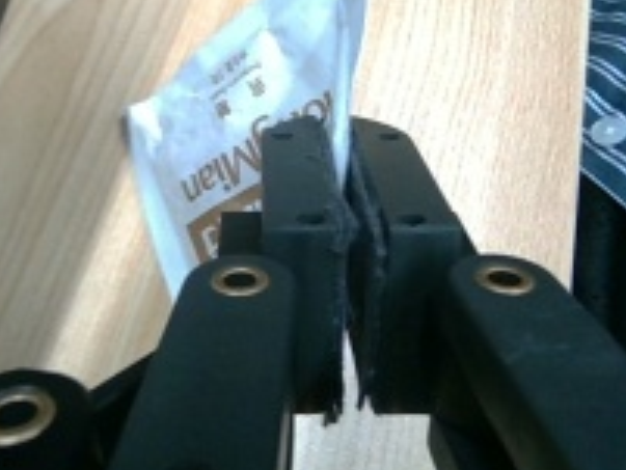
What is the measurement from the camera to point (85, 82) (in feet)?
0.456

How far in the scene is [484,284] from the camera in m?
0.077

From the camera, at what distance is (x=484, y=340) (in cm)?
6.9

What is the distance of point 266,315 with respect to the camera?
2.82 inches

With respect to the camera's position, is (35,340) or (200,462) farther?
(35,340)

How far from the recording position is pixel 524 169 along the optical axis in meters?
0.161

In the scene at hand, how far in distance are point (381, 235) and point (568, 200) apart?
0.091 metres

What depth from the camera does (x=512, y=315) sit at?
7.1 cm

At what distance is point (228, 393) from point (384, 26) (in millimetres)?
125

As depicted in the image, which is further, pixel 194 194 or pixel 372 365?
pixel 194 194

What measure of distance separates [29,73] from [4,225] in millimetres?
34

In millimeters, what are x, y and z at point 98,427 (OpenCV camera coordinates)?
(-20, 18, 62)

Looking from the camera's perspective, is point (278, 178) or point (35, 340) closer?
point (278, 178)

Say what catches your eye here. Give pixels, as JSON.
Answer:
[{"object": "small white packet", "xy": [247, 116]}]

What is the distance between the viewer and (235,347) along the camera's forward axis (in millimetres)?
67

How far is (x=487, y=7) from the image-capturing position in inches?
6.89

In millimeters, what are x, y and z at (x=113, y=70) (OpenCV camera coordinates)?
(-43, -36, 142)

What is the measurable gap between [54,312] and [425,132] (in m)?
0.089
